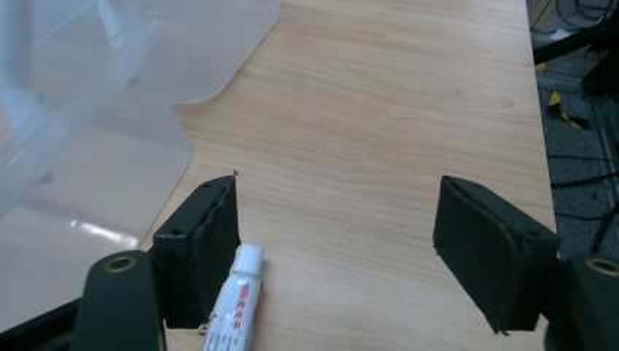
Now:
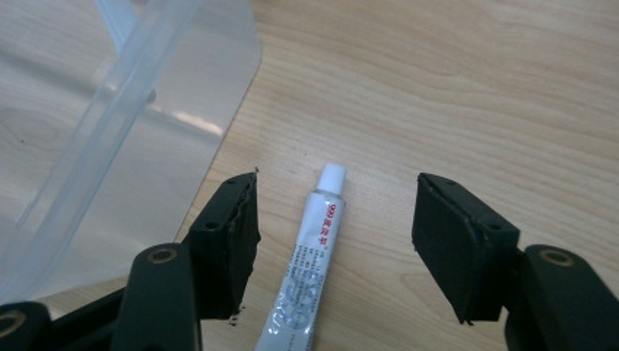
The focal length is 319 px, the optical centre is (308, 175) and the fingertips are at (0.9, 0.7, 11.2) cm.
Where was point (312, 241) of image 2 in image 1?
[224, 326]
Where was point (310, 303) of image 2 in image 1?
out of view
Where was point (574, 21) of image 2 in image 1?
[453, 114]
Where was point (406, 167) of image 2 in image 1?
[327, 245]
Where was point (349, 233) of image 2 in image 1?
[272, 318]
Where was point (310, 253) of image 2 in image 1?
[222, 341]
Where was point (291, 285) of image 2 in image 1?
out of view
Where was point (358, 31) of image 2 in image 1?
[278, 132]
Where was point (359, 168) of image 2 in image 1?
[281, 250]
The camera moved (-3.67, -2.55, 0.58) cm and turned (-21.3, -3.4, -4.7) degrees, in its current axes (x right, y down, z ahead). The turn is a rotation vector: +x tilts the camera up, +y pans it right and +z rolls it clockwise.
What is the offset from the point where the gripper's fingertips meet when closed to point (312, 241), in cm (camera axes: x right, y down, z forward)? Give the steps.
In image 1: (224, 326)
Lens distortion: small
With the camera's turn undone = (224, 326) rotated by (21.3, 3.4, 4.7) degrees = (245, 191)
Shift in x = 245 − 312 = -67 px
Pixels from centre = 245 − 308 = -63 px
Depth = (focal length × move right − pixels from centre × move ahead) / shift = (319 × (-3.67) − (-63) × 0.58) / (-67) = (-1170.73 − (-36.54)) / (-67) = -1134.19 / (-67) = 16.9 cm
Right of the camera = (x − centre x) × depth / focal length = (312 − 308) × 16.9 / 319 = 0.2 cm
Down from the camera = (y − centre y) × depth / focal length = (241 − 175) × 16.9 / 319 = 3.5 cm
From the fingertips = (right, down, depth) − fingertips = (0.2, 3.5, 16.9) − (0.9, 0.7, 11.2) = (-0.7, 2.8, 5.7) cm
Between the fingers? no
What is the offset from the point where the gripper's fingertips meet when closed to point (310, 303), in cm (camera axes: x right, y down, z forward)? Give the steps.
In image 1: out of view, so can't triangulate
Depth ≈ 16.4 cm
Right of the camera = (x − centre x) × depth / focal length = (310 − 308) × 16.4 / 319 = 0.1 cm
Down from the camera = (y − centre y) × depth / focal length = (303 − 175) × 16.4 / 319 = 6.6 cm
From the fingertips = (right, down, depth) − fingertips = (0.1, 6.6, 16.4) − (0.9, 0.7, 11.2) = (-0.8, 5.9, 5.2) cm
Between the fingers? no
